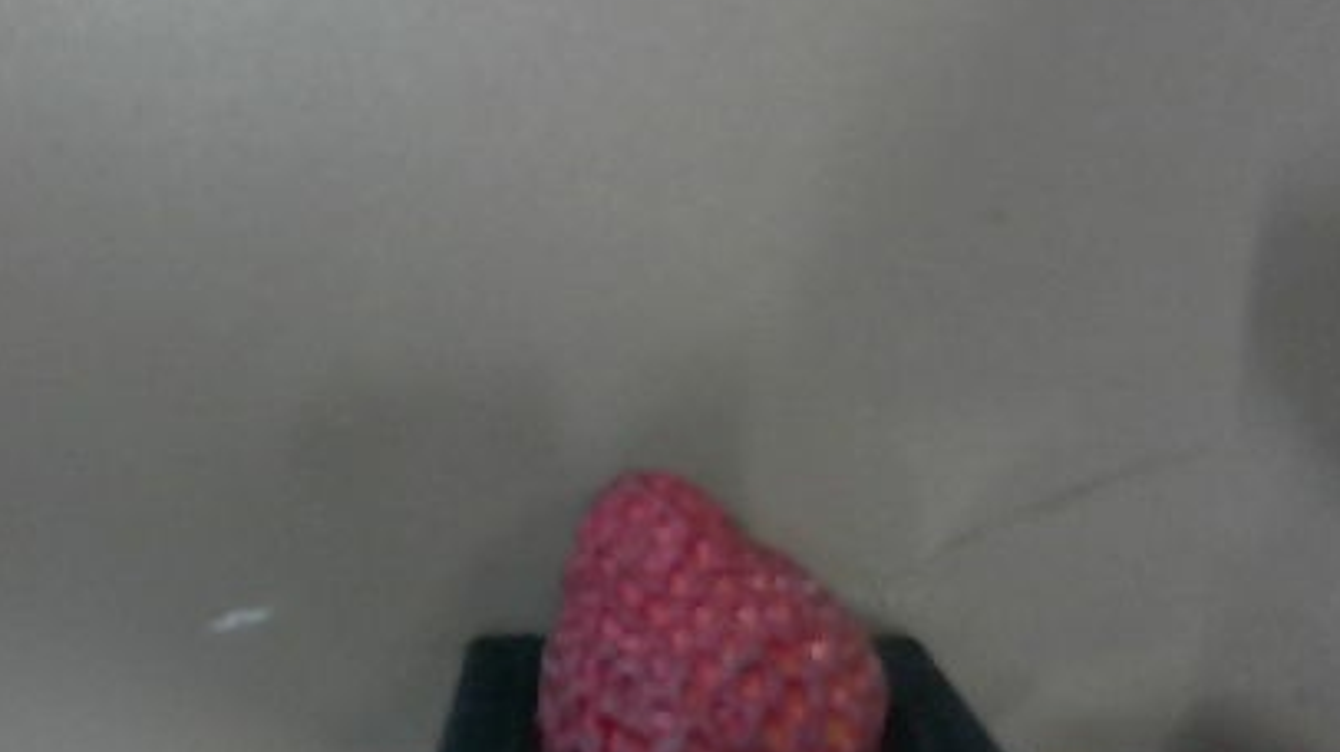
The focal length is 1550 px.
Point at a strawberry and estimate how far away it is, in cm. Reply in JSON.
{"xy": [714, 697], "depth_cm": 12.3}
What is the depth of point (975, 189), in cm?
12.9
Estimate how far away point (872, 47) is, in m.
0.125
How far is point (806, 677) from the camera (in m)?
0.125
